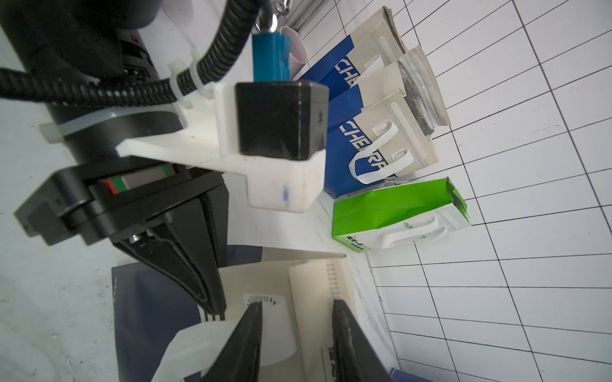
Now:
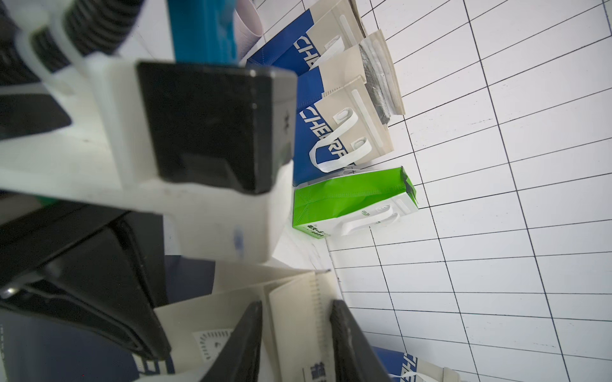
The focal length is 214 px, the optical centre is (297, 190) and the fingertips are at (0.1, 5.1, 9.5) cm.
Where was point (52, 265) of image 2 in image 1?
[168, 214]
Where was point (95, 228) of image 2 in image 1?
[192, 195]
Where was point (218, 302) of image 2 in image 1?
[263, 271]
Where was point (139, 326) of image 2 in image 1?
[208, 278]
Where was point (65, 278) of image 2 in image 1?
[173, 226]
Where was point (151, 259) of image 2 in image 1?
[220, 230]
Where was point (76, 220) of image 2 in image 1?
[183, 188]
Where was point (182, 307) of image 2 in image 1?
[238, 270]
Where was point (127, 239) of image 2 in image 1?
[207, 209]
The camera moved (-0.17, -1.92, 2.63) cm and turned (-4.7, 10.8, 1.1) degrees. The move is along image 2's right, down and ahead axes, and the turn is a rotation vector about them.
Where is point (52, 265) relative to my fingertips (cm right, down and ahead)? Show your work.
Match in image 1: (168, 214)
Lens distortion: small
Corrected for the turn = (168, 214) rotated by (4.7, -10.8, -1.1) degrees = (107, 202)
Parallax in y = 202 − 265 = -63 px
Pixels from centre = 202 − 190 = 12 px
Depth = (focal length × move down − pixels from centre × move ahead) ÷ parallax = (214 × (-1.92) − 12 × 2.63) ÷ (-63) = (-410.88 − 31.56) ÷ (-63) = -442.44 ÷ (-63) = 7.0 cm
Right of the camera ≈ -8.1 cm
Down from the camera ≈ 2.3 cm
From the fingertips = (right, down, depth) − fingertips = (-8.1, 2.3, 7.0) − (0.1, 5.1, 9.5) = (-8.2, -2.8, -2.5) cm
If I closed now, would that point be between the fingertips? no
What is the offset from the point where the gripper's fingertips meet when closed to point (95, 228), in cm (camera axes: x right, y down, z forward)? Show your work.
Match in image 1: (192, 195)
Lens distortion: small
Corrected for the turn = (192, 195) rotated by (4.7, -10.8, -1.1) degrees = (136, 180)
Parallax in y = 180 − 228 = -48 px
Pixels from centre = 180 − 190 = -10 px
Depth = (focal length × move down − pixels from centre × move ahead) ÷ parallax = (214 × (-1.92) − (-10) × 2.63) ÷ (-48) = (-410.88 − (-26.3)) ÷ (-48) = -384.58 ÷ (-48) = 8.0 cm
Right of the camera = (x − centre x) × depth ÷ focal length = (95 − 297) × 8.0 ÷ 214 = -7.6 cm
Down from the camera = (y − centre y) × depth ÷ focal length = (228 − 190) × 8.0 ÷ 214 = 1.4 cm
From the fingertips = (right, down, depth) − fingertips = (-7.6, 1.4, 8.0) − (0.1, 5.1, 9.5) = (-7.7, -3.7, -1.5) cm
If I closed now, would that point be between the fingertips? no
